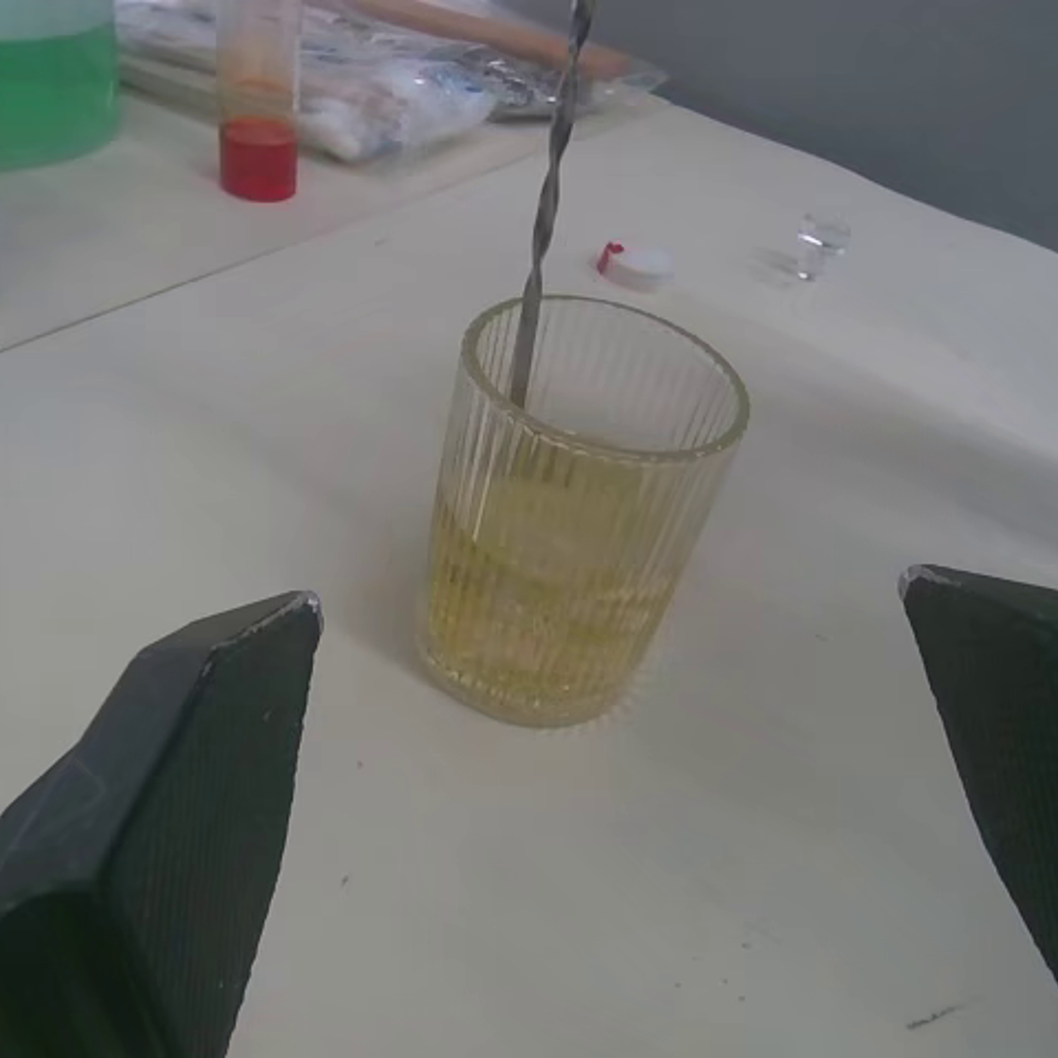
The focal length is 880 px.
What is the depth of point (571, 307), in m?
0.217
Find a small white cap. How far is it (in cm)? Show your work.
Pixel: (644, 270)
Endpoints: (599, 257), (672, 275)
Span in pixels = sqrt((672 - 599)^2 + (275 - 257)^2) = 75 px
Actual span ≈ 3.7 cm
Depth = focal length * actual span / span in pixels = 880 * 3.7 / 75 = 43.4 cm
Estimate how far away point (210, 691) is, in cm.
7.0
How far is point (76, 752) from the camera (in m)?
0.064
